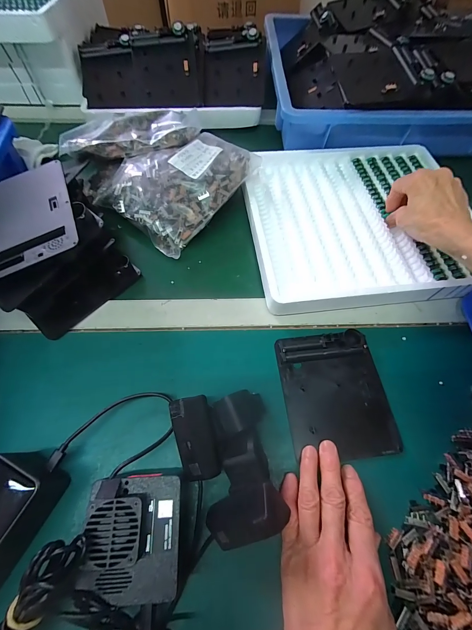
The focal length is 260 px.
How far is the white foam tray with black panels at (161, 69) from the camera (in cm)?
47.9
